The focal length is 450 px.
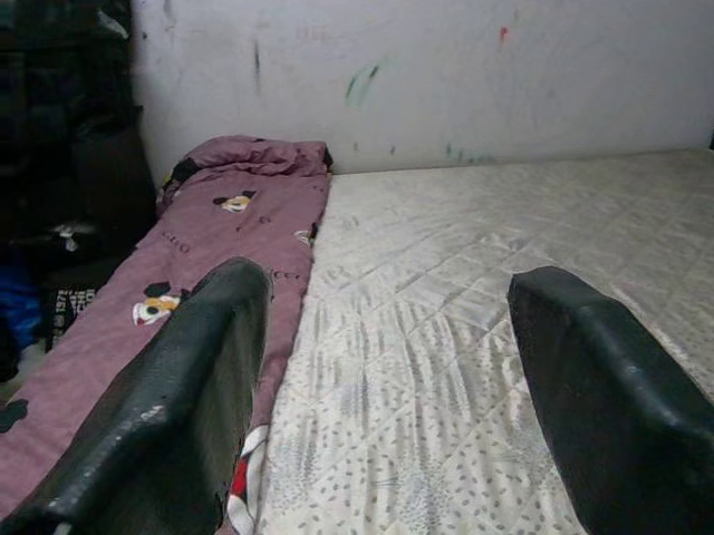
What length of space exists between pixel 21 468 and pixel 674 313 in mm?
971

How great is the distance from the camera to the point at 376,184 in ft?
4.51

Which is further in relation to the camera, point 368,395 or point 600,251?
point 600,251

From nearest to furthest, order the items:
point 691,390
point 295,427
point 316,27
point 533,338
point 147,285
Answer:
point 691,390
point 533,338
point 295,427
point 147,285
point 316,27

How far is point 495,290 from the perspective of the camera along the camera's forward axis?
0.85 metres

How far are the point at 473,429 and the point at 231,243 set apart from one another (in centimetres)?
67.7

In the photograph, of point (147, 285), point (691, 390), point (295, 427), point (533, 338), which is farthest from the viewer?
point (147, 285)

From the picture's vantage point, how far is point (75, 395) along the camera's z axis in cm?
66.2

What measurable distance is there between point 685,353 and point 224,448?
31.18 inches

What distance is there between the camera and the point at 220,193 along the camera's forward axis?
4.244 ft

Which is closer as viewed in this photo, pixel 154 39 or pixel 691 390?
pixel 691 390

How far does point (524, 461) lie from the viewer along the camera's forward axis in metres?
0.54

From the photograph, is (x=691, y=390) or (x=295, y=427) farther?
(x=295, y=427)

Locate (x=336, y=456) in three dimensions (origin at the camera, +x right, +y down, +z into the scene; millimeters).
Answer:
(-26, 238, 559)

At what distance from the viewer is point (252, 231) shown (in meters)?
1.07

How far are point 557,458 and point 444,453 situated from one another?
0.52 meters

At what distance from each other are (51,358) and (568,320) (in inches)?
34.12

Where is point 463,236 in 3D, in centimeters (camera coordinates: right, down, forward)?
(24.3, -6.1, 104.2)

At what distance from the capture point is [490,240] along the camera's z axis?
102.3cm

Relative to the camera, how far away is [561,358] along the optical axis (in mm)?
79

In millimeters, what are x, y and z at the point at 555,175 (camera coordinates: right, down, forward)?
(590, -263, 1357)

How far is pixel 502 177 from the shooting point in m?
1.36

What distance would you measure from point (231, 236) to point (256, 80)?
57.1 centimetres
